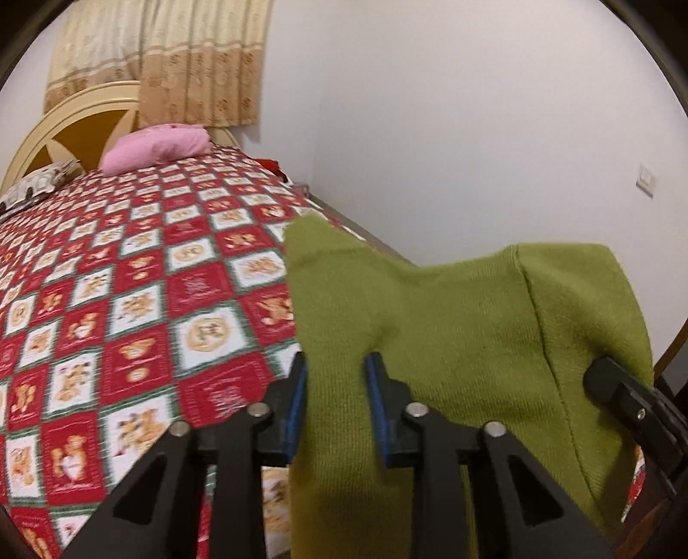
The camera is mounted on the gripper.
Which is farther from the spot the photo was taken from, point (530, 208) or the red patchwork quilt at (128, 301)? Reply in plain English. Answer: Farther: point (530, 208)
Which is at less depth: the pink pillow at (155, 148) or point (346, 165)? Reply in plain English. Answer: It looks like the pink pillow at (155, 148) is nearer.
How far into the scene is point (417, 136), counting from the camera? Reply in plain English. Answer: Looks like 105.9 centimetres.
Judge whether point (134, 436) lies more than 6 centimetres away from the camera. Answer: Yes
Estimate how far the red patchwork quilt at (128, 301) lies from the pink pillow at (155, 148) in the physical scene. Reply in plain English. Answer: They're about 95.7 centimetres apart.
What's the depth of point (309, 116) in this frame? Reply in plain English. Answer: I'd estimate 158.5 centimetres.
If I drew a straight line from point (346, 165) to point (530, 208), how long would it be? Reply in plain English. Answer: Best guess: 114.7 centimetres.
